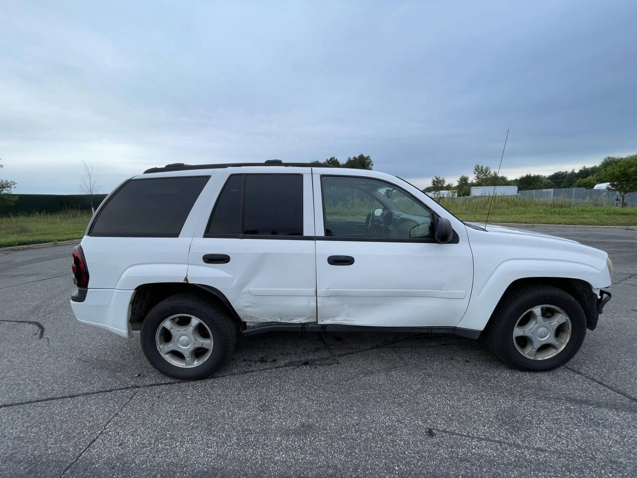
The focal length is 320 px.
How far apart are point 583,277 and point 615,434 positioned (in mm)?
1186

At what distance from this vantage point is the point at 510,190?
3769 cm

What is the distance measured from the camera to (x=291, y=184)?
2867mm

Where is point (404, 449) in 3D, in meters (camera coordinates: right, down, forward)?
(0.56, 1.36, 2.04)

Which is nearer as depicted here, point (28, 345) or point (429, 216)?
point (429, 216)

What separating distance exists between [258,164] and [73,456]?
2.58m

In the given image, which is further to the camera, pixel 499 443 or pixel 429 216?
pixel 429 216

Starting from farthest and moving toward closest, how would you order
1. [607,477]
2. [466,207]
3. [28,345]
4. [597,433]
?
[466,207]
[28,345]
[597,433]
[607,477]

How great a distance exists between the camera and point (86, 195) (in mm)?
24672

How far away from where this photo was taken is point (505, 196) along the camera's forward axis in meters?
22.9

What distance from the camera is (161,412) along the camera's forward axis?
2430mm

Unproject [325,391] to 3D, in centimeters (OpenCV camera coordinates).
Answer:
(6, 127, 264)

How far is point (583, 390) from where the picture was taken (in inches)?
102

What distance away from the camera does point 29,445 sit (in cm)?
211

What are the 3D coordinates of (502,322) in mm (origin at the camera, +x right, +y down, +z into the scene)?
(1604, 727, 2762)

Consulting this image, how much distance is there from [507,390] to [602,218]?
17.8m

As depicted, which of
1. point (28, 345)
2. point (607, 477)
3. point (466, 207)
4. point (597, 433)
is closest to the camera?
point (607, 477)

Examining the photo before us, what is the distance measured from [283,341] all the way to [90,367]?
6.20ft

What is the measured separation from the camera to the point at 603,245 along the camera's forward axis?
9.08 meters

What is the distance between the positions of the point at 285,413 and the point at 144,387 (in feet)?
4.30

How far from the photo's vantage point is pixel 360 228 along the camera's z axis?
293 cm

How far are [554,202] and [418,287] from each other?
915 inches
